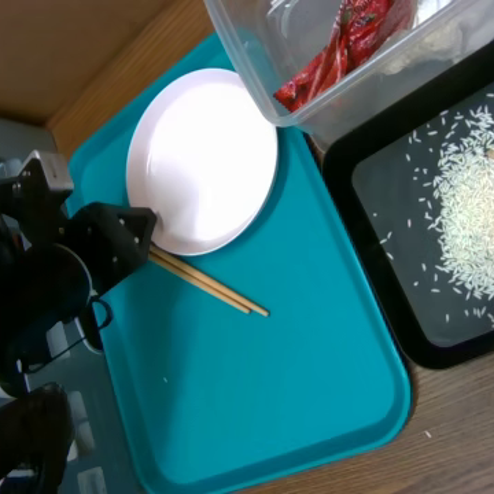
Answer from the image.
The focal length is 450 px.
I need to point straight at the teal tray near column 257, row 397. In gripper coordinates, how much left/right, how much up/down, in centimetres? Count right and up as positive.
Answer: -2.5, -22.6
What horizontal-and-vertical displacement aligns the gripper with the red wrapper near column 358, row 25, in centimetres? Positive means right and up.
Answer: +5.3, +8.3
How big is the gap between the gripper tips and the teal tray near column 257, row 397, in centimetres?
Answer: 33.2
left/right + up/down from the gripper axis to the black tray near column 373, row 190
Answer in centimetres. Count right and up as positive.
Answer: +7.3, -4.1
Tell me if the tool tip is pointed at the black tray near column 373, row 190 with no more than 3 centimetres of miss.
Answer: No
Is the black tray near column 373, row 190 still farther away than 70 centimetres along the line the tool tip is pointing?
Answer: No
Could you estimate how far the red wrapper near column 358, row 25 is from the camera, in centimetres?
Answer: 32.3
